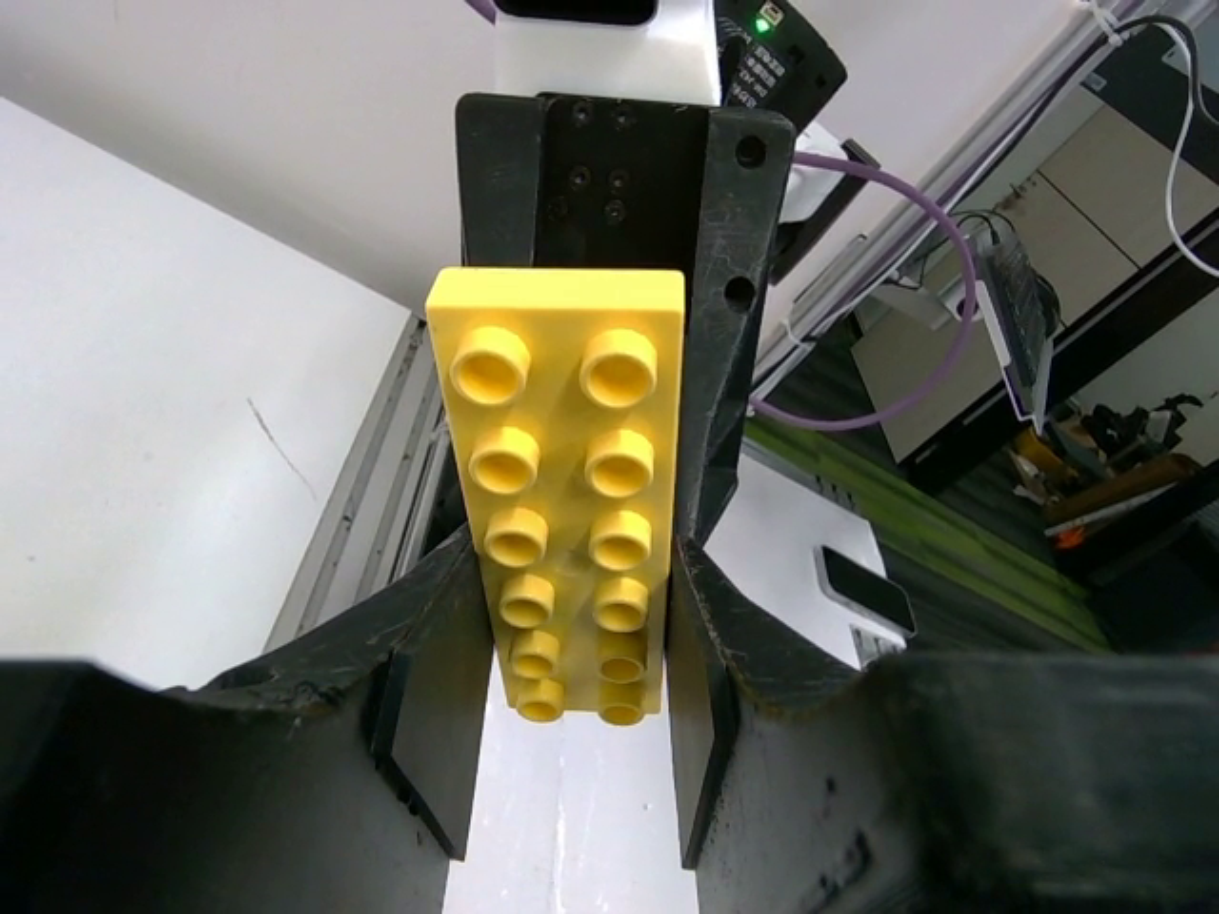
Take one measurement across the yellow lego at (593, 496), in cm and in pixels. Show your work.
Real span ≈ 3.3 cm
Edges: (464, 494), (673, 498)
Span in the image = √((673 - 464)² + (498 - 494)²) = 209 px
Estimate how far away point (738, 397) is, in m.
0.19
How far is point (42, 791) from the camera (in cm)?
3.5
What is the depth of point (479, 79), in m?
0.66
